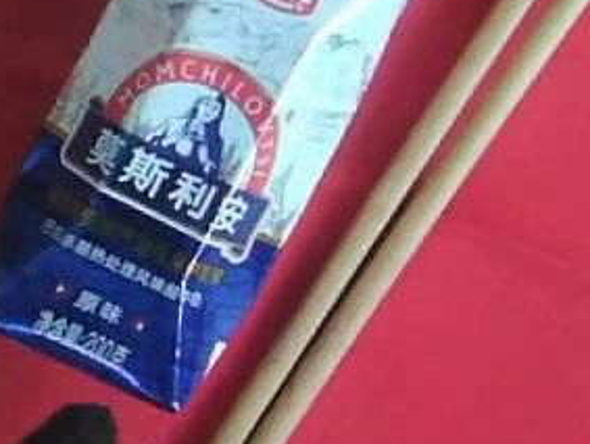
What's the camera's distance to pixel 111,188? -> The camera is separated from pixel 111,188 by 185 mm.
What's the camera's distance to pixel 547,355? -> The camera is separated from pixel 547,355 by 247 mm.
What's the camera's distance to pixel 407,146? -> The camera is separated from pixel 407,146 by 233 mm.
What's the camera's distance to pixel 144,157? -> The camera is separated from pixel 144,157 by 185 mm.
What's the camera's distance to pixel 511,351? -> The camera is separated from pixel 511,351 by 246 mm.
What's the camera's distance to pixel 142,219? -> The camera is separated from pixel 142,219 by 186 mm.
